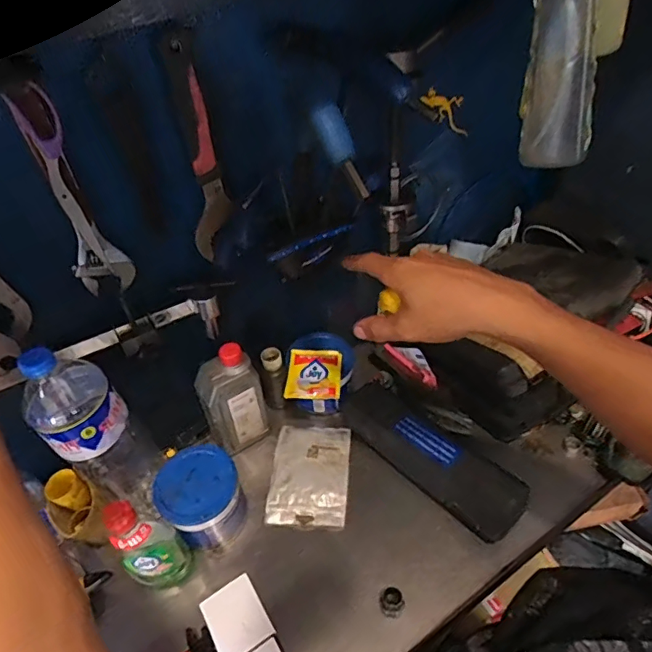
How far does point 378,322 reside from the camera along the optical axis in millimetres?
448

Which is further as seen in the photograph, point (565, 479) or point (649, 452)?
point (565, 479)

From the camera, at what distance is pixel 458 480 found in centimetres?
59.8

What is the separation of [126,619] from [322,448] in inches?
12.82

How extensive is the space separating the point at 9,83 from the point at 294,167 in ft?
0.97

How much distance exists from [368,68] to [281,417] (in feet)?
1.71

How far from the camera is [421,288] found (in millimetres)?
417

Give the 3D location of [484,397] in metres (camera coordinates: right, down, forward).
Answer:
(0.237, 0.107, 0.728)

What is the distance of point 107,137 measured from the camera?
1.638ft

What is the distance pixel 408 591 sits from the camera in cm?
57.7

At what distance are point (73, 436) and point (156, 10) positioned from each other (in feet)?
1.40

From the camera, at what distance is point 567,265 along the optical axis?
0.79 m

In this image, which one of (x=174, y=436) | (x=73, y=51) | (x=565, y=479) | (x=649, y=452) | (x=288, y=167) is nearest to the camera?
(x=649, y=452)

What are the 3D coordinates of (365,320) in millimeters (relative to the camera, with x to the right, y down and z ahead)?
(38, -5, 466)

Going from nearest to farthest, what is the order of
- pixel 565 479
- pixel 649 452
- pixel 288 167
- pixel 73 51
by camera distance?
pixel 649 452
pixel 73 51
pixel 288 167
pixel 565 479

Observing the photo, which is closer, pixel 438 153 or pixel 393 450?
pixel 393 450

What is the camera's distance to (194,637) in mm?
511

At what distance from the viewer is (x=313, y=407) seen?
30.20 inches

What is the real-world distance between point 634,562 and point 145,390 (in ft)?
3.56

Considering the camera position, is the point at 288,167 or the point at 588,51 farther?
the point at 288,167

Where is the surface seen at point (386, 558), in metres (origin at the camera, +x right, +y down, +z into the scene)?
(0.076, 0.293, 0.612)

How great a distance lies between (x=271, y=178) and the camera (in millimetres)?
607

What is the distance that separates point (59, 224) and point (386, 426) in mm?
464
